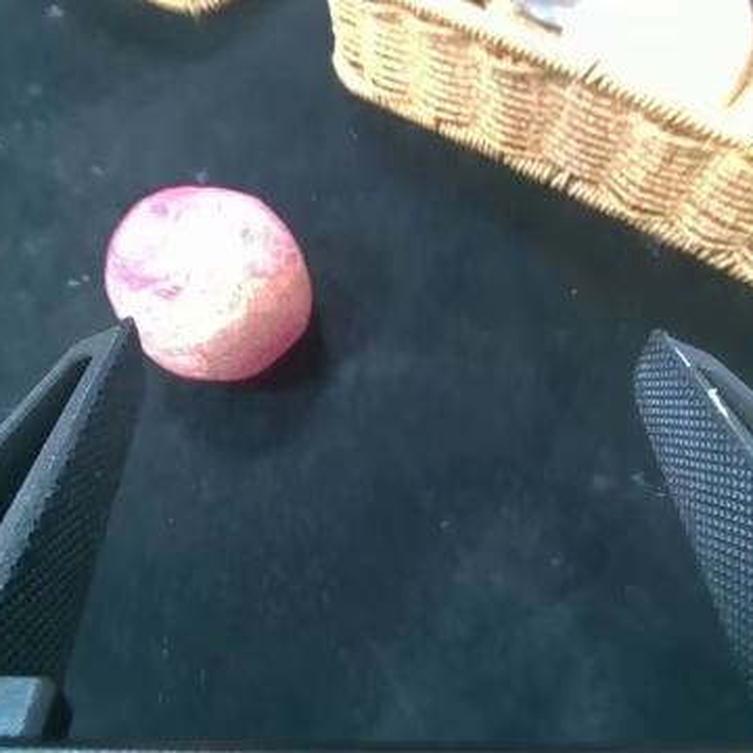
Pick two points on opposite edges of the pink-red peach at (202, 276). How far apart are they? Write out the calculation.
Actual span ≈ 7.2 cm
Opposite edges: (133, 207), (281, 354)
Apparent span = √((281 - 133)² + (354 - 207)²) = 209 px
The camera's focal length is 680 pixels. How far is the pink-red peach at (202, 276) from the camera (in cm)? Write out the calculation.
Distance = focal length · actual span / apparent span = 680 · 7.2 / 209 = 23.4 cm
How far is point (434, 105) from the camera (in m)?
0.29
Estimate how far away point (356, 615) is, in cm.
23.5
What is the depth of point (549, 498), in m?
0.24
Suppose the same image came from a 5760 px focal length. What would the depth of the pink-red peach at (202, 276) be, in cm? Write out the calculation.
Distance = focal length · actual span / apparent span = 5760 · 7.2 / 209 = 198.4 cm
